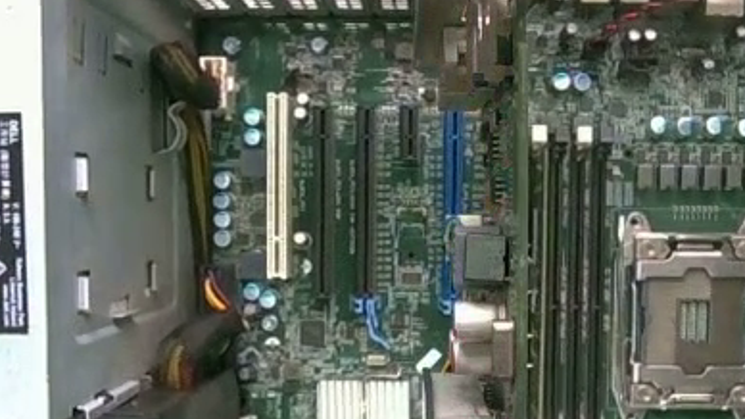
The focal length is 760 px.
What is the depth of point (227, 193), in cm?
35.8
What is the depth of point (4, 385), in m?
0.22
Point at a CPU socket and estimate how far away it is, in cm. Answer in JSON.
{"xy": [692, 300], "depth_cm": 35.8}
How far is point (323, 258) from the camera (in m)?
0.36
